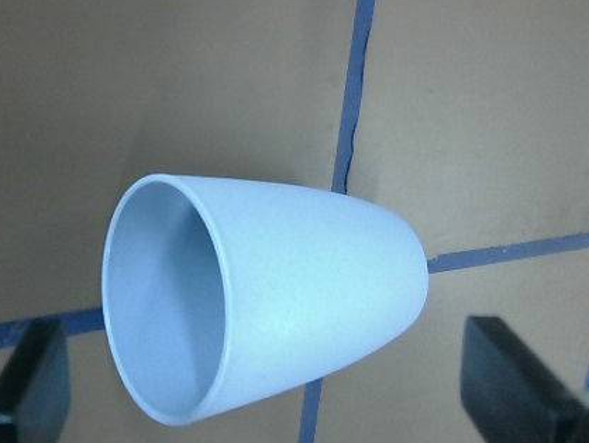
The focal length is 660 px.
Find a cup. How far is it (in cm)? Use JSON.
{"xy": [247, 288], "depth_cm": 17.4}
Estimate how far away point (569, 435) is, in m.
0.103
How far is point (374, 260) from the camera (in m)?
0.216
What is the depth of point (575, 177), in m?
0.370
